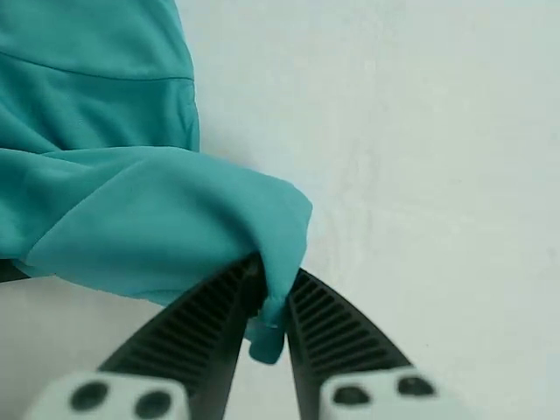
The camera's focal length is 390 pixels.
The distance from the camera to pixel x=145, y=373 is 8.2 centimetres.
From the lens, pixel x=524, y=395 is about 24.7 centimetres away.
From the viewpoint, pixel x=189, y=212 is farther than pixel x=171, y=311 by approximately 4.2 centimetres.
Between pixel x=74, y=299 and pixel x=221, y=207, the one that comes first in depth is pixel x=221, y=207.
